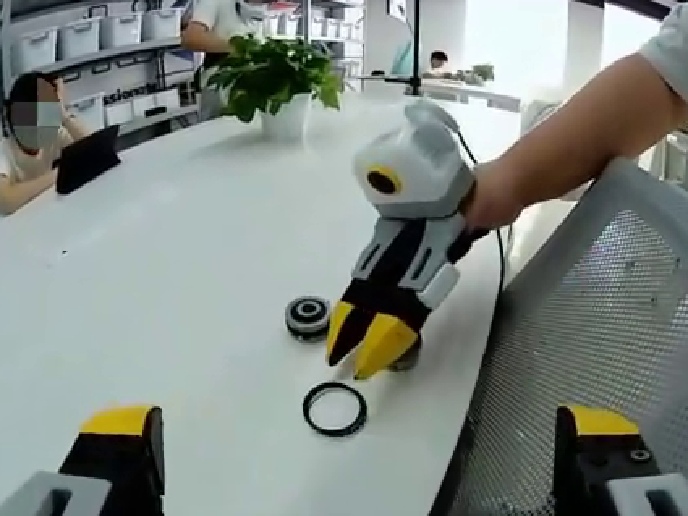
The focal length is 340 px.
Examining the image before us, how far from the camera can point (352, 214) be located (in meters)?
0.493

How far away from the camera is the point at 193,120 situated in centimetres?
255.2

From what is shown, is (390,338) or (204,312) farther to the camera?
(204,312)

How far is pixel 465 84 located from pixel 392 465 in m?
3.839

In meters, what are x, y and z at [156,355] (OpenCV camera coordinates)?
(-0.173, 0.088, 0.272)

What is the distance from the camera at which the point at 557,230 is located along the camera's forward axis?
28.8 cm

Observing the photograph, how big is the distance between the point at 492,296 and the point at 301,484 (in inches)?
10.14

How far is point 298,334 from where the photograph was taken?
28.4 cm

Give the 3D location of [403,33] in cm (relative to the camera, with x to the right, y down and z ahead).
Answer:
(85.1, -349.0, 442.7)

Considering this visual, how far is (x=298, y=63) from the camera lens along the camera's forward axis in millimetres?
758

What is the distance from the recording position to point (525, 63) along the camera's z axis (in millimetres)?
3953

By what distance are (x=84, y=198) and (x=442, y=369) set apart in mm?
821

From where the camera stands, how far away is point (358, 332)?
0.259 m

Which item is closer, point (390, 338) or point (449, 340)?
point (390, 338)

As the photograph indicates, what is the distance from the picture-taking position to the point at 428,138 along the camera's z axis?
0.714 ft

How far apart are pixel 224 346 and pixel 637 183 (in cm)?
37.6

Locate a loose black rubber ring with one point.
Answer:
[308, 410]

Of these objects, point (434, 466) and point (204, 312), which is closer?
point (434, 466)
